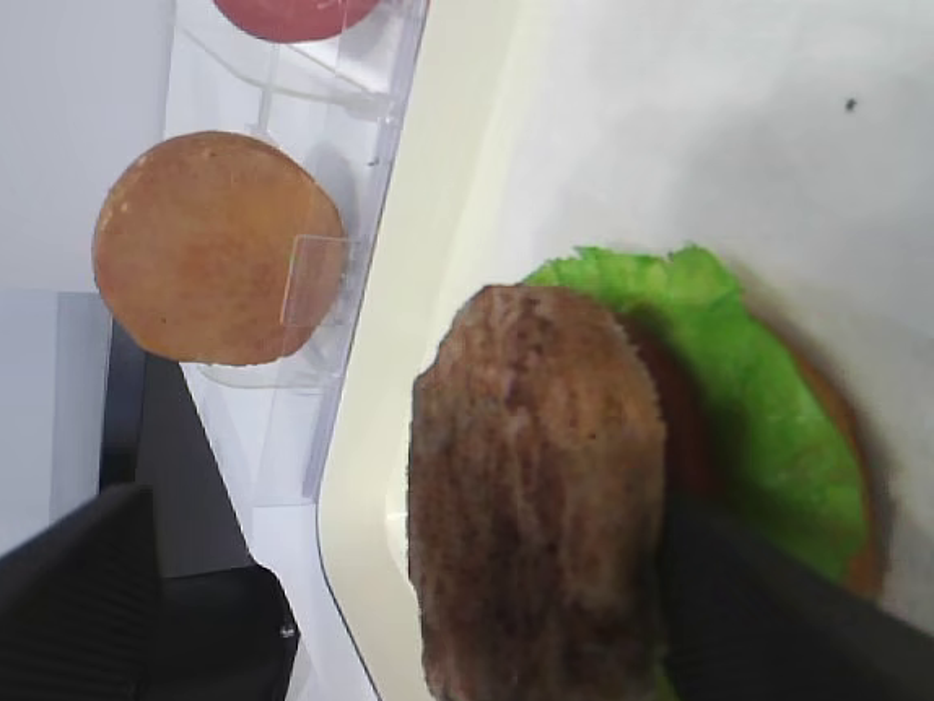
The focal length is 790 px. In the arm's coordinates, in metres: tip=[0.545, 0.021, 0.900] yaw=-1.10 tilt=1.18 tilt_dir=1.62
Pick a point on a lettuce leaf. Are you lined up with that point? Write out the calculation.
Lettuce leaf: pixel (791, 472)
Where the gripper would land if lowered straight down: (498, 521)
Offset right in the image ≈ 0.018 m
Offset up in the image ≈ 0.007 m
Image right, in the arm's axes = (cos(yaw), sin(yaw)) = (cos(-1.10), sin(-1.10)) = (0.454, -0.891)
Image up, in the arm's axes = (-sin(yaw), cos(yaw)) = (0.891, 0.454)
Move = offset right × image right + offset up × image up = 0.018 × (0.454, -0.891) + 0.007 × (0.891, 0.454) = (0.014, -0.013) m
Goal = tip + move = (0.545, 0.021) + (0.014, -0.013) = (0.559, 0.008) m
Length of the move = √(0.014² + (-0.013)²) = 0.019 m
Lined up (within 0.02 m)? 0.019 < 0.02, so yes
